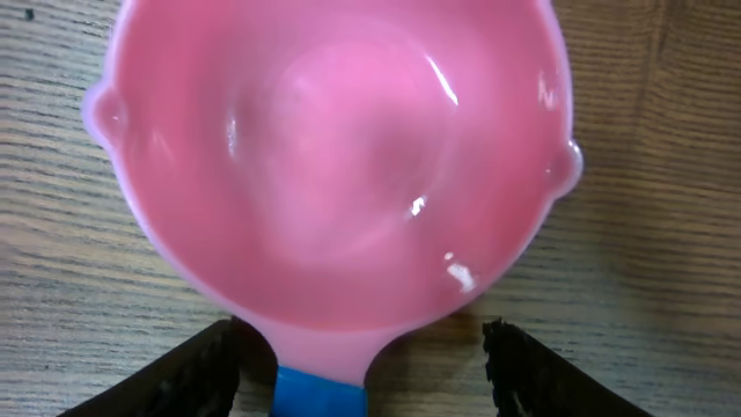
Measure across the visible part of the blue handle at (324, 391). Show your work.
Real size ~ 1.7 cm
Endpoints: (274, 391), (365, 391)
Apparent size = 365 - 274 = 91 px
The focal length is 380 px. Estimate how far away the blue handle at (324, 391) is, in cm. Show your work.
Depth = focal length * real size / apparent size = 380 * 1.7 / 91 = 7.1 cm
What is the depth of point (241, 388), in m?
0.100
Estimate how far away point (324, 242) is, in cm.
8.7
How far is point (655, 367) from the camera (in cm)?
10.9
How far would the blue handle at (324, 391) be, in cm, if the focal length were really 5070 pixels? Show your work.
Depth = focal length * real size / apparent size = 5070 * 1.7 / 91 = 94.7 cm
